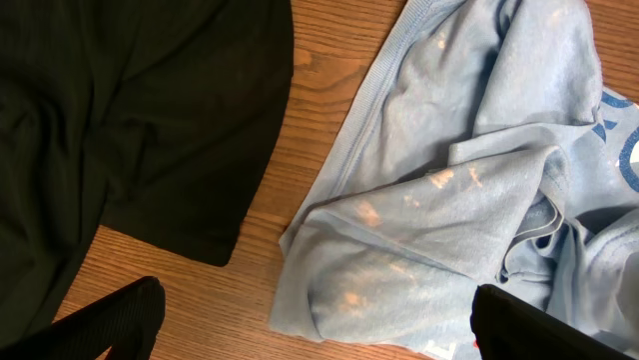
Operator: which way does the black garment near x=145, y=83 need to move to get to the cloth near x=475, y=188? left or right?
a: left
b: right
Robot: b
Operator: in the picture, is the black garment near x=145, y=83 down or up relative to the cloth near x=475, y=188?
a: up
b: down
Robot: a
